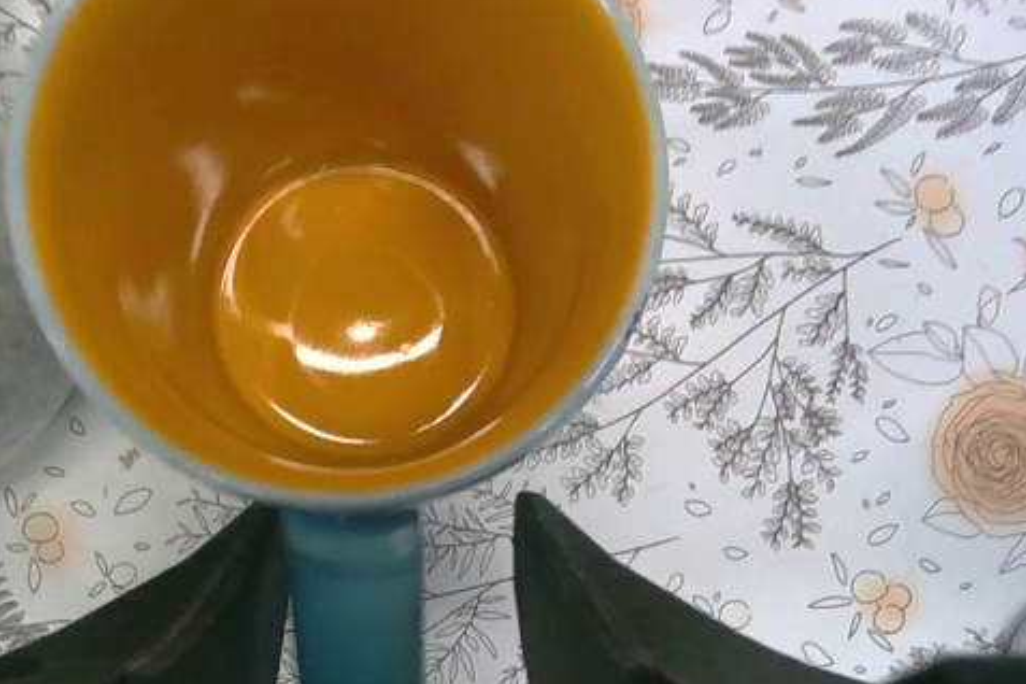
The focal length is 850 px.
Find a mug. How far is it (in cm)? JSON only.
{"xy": [338, 171], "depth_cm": 15.0}
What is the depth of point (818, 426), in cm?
22.2
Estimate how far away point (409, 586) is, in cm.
12.0
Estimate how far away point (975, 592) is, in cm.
22.1
